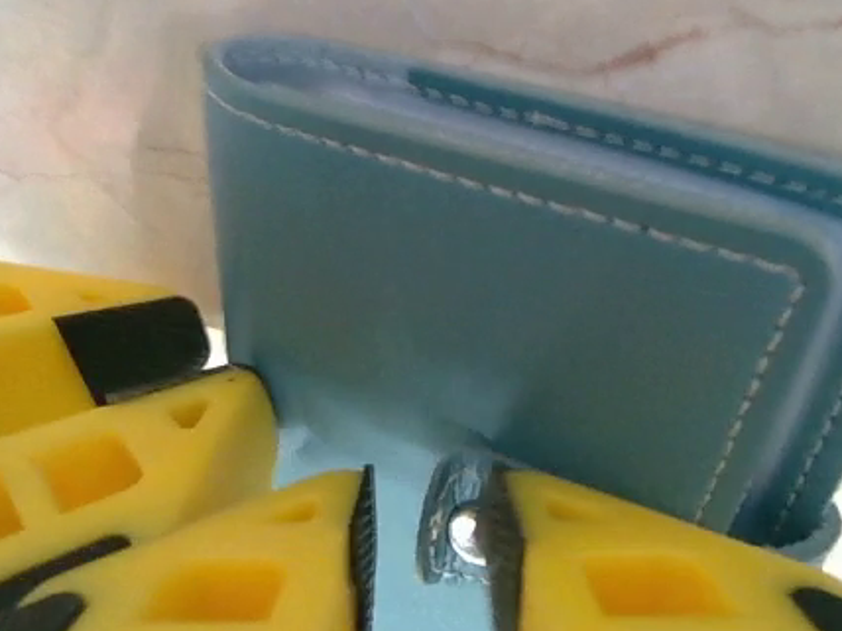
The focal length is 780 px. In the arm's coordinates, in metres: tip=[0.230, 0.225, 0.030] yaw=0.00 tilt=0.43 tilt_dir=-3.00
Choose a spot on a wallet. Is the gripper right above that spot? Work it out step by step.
Wallet: at (661, 313)
Spot straight below the gripper: (450, 475)
Error right in the image ≈ 0.021 m
Error up in the image ≈ 0.032 m
Image right, in the arm's axes = (cos(yaw), sin(yaw)) = (cos(0.00), sin(0.00)) = (1.000, 0.000)
Image up, in the arm's axes = (-sin(yaw), cos(yaw)) = (0.000, 1.000)
Move = error right · image right + error up · image up = 0.021 · (1.000, 0.000) + 0.032 · (0.000, 1.000) = (0.021, 0.032) m
New position = tip + move = (0.230, 0.225) + (0.021, 0.032) = (0.251, 0.257) m
Distance to move = √(0.021² + 0.032²) = 0.038 m
Lined up (within 0.02 m)? 0.038 ≥ 0.02, so no
